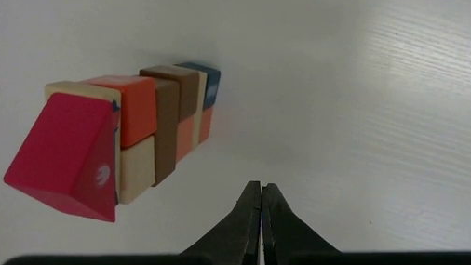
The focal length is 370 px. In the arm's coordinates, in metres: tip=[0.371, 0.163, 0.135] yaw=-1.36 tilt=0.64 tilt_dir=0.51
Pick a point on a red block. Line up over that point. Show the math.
Red block: at (61, 166)
Going straight down, the gripper lands at: (304, 116)
Offset right in the picture ≈ -0.074 m
Offset up in the picture ≈ 0.011 m (measured in the arm's xy plane; from this camera angle, the point appears below the landing spot)
Picture right, in the arm's axes = (cos(yaw), sin(yaw)) = (cos(-1.36), sin(-1.36)) = (0.209, -0.978)
Picture up, in the arm's axes = (-sin(yaw), cos(yaw)) = (0.978, 0.209)
Move = offset right * picture right + offset up * picture up = -0.074 * (0.209, -0.978) + 0.011 * (0.978, 0.209) = (-0.005, 0.075) m
Target = tip + move = (0.371, 0.163) + (-0.005, 0.075) = (0.366, 0.238) m
Length of the move = sqrt((-0.005)^2 + 0.075^2) = 0.075 m
Lined up already (within 0.02 m)? 0.075 >= 0.02, so no
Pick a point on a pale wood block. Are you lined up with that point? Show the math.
Pale wood block: at (138, 165)
Going straight down, the gripper lands at: (304, 116)
Offset right in the picture ≈ -0.072 m
Offset up in the picture ≈ -0.004 m
Picture right, in the arm's axes = (cos(yaw), sin(yaw)) = (cos(-1.36), sin(-1.36)) = (0.209, -0.978)
Picture up, in the arm's axes = (-sin(yaw), cos(yaw)) = (0.978, 0.209)
Move = offset right * picture right + offset up * picture up = -0.072 * (0.209, -0.978) + (-0.004) * (0.978, 0.209) = (-0.019, 0.070) m
Target = tip + move = (0.371, 0.163) + (-0.019, 0.070) = (0.352, 0.233) m
Length of the move = sqrt((-0.019)^2 + 0.070^2) = 0.073 m
Lined up (within 0.02 m)? 0.073 >= 0.02, so no
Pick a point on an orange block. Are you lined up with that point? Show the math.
Orange block: at (185, 125)
Going straight down, the gripper lands at: (304, 116)
Offset right in the picture ≈ -0.074 m
Offset up in the picture ≈ 0.004 m
Picture right, in the arm's axes = (cos(yaw), sin(yaw)) = (cos(-1.36), sin(-1.36)) = (0.209, -0.978)
Picture up, in the arm's axes = (-sin(yaw), cos(yaw)) = (0.978, 0.209)
Move = offset right * picture right + offset up * picture up = -0.074 * (0.209, -0.978) + 0.004 * (0.978, 0.209) = (-0.012, 0.073) m
Target = tip + move = (0.371, 0.163) + (-0.012, 0.073) = (0.359, 0.236) m
Length of the move = sqrt((-0.012)^2 + 0.073^2) = 0.074 m
Lined up (within 0.02 m)? 0.074 >= 0.02, so no
